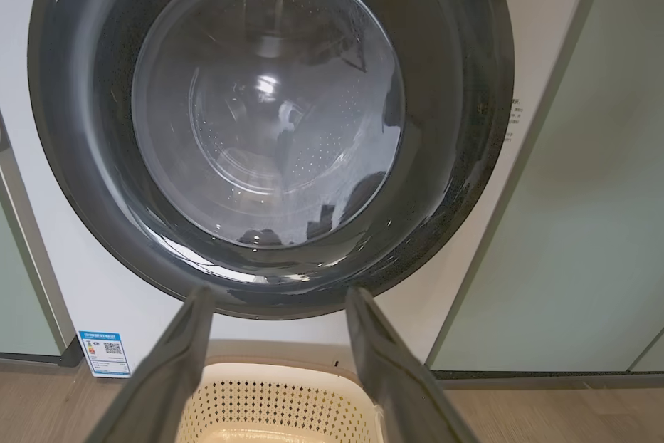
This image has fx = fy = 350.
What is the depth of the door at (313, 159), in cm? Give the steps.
True size ≈ 47.2 cm
Endpoints: (48, 159), (495, 159)
Size in the image = 495 - 48 = 447 px
Depth = focal length · true size / size in the image = 350 · 47.2 / 447 = 37.0 cm
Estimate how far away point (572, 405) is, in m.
0.687
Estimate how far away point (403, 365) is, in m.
0.072
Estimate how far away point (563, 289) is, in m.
0.525
